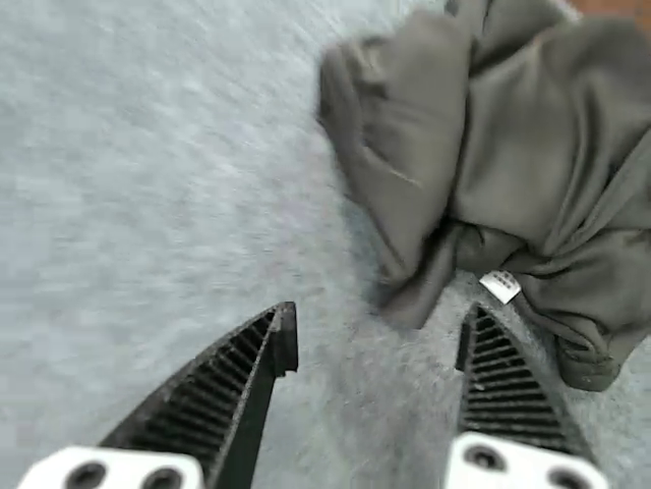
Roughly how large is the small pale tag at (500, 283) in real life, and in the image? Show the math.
Real size ≈ 1.1 cm
Opposite edges: (489, 272), (514, 297)
Size in pixels = √((514 − 489)² + (297 − 272)²) = 35 px
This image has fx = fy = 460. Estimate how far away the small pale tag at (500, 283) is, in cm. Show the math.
Distance from the camera = focal length × real size ÷ size in pixels = 460 × 1.1 ÷ 35 = 14.5 cm
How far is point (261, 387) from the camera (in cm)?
10.9
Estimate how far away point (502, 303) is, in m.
0.158
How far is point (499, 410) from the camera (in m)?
0.090
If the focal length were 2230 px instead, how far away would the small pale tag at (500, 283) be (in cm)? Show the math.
Distance from the camera = focal length × real size ÷ size in pixels = 2230 × 1.1 ÷ 35 = 70.1 cm
